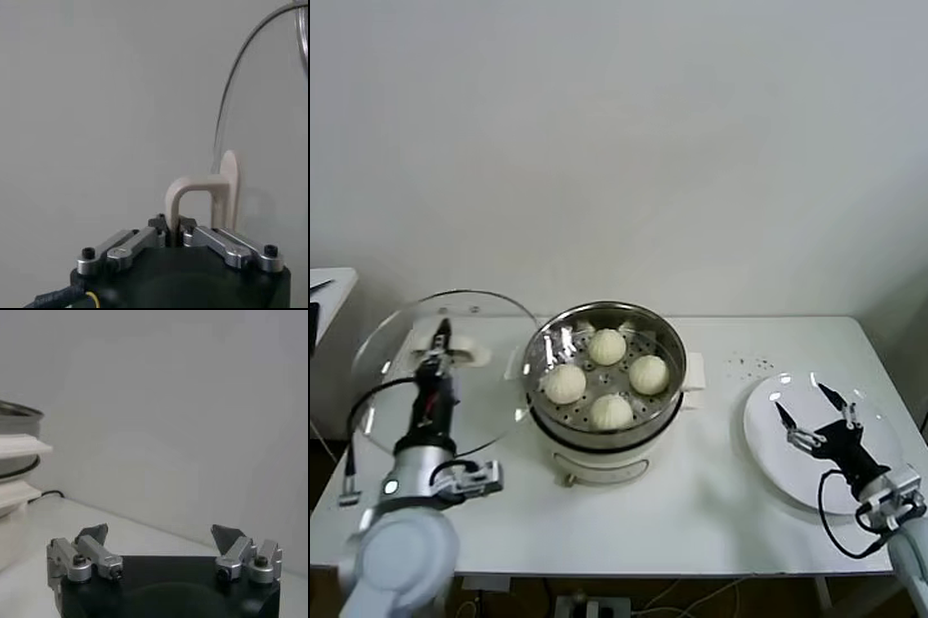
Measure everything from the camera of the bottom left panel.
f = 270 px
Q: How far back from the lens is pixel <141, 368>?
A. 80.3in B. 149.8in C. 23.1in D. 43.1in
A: C. 23.1in
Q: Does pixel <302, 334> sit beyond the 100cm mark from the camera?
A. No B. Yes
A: A. No
